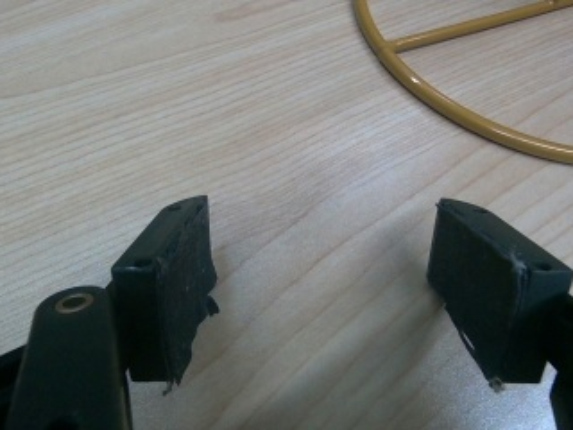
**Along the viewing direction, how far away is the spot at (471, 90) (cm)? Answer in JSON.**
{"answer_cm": 14.0}

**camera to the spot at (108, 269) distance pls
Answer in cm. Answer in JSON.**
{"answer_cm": 11.0}

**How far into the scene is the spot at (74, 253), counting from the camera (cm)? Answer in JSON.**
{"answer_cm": 11.2}

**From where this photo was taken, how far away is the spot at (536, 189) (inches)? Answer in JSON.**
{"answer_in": 4.8}

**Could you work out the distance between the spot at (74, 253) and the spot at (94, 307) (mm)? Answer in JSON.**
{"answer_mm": 61}

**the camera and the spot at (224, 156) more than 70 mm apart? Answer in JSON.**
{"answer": true}

